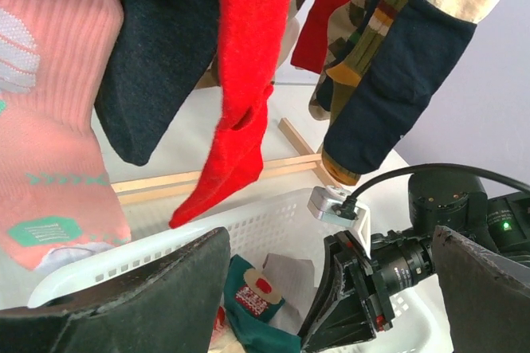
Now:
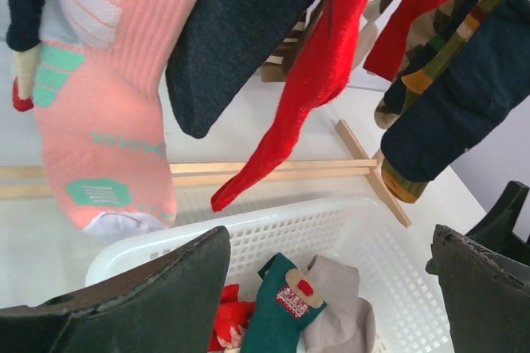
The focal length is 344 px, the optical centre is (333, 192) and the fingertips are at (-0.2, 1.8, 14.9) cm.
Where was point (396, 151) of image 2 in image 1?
[339, 149]
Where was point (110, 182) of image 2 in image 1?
[56, 219]
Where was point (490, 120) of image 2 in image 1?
[416, 107]
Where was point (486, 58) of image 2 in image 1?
[402, 55]
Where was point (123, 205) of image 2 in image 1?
[74, 238]
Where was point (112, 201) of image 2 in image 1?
[61, 237]
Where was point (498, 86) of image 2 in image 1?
[417, 77]
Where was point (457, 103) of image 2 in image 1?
[385, 98]
